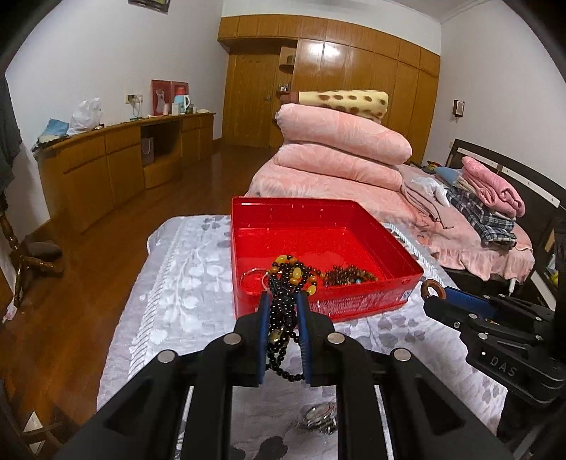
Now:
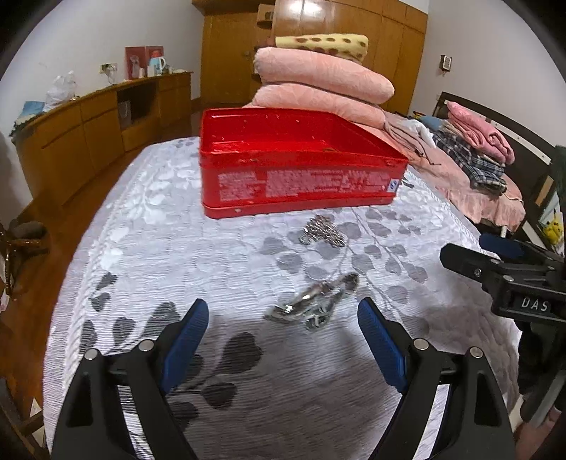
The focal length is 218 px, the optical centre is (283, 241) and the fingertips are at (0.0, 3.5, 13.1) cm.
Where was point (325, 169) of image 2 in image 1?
[347, 297]
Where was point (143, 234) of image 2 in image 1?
[182, 342]
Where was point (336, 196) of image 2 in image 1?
[354, 314]
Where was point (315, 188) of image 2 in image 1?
[336, 311]
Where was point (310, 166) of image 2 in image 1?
[335, 297]
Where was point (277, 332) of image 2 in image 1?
[299, 435]
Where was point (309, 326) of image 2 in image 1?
[322, 431]
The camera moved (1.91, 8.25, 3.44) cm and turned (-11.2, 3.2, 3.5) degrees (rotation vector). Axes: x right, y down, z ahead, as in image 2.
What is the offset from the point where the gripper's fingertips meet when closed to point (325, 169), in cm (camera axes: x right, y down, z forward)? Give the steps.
Match in image 1: (347, 297)
Lens distortion: too large to triangulate
Depth by eye ≈ 20.1 cm
Right of the camera ≈ 4.1 cm
Down from the camera ≈ -7.0 cm
From the fingertips = (right, down, depth) - fingertips = (4.1, -7.0, 20.1) - (0.0, 3.5, 13.1) = (4.1, -10.5, 7.0) cm
Would closing now pinch that exact spot? no
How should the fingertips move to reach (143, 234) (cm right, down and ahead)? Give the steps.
Match in image 1: (182, 342)
Lens distortion: too large to triangulate
Depth by eye ≈ 17.7 cm
Right of the camera ≈ -13.3 cm
Down from the camera ≈ -0.6 cm
From the fingertips = (right, down, depth) - fingertips = (-13.3, -0.6, 17.7) - (0.0, 3.5, 13.1) = (-13.3, -4.1, 4.6) cm
Would closing now pinch that exact spot? no
